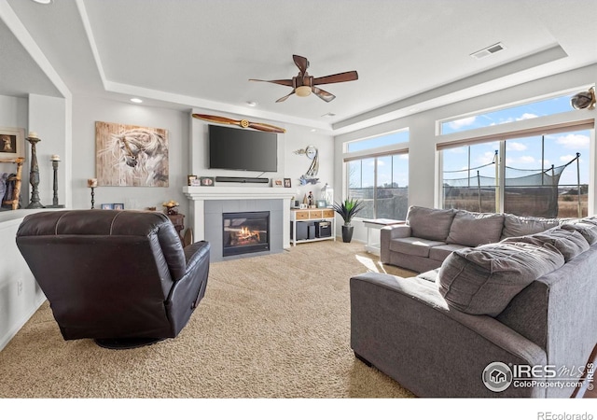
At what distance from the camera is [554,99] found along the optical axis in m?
3.31

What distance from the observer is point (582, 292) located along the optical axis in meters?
1.36

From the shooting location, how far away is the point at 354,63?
3215 mm

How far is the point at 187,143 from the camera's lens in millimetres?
4742

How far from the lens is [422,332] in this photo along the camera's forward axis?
51.8 inches

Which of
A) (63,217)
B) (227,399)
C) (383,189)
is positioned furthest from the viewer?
(383,189)

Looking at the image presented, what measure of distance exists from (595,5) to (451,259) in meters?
2.27

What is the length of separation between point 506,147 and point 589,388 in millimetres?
3192

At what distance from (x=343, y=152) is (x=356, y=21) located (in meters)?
4.02

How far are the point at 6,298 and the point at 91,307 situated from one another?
0.88 metres

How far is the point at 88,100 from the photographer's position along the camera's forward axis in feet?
13.1

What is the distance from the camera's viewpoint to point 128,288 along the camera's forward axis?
5.36ft

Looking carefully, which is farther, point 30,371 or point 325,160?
point 325,160

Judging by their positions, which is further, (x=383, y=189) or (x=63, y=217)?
(x=383, y=189)

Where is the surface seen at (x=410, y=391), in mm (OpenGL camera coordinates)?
(589, -950, -1425)

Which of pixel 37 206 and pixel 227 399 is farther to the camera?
pixel 37 206

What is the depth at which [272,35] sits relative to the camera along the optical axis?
8.61ft

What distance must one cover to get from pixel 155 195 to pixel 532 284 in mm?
4749

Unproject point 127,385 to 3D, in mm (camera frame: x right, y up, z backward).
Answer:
(-961, -988, -1528)

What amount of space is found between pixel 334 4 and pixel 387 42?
819 millimetres

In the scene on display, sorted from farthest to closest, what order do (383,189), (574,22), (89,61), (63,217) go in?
(383,189)
(89,61)
(574,22)
(63,217)

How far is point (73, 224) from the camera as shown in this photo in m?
1.48

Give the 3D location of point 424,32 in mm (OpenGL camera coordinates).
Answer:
(1192, 1676, -2566)
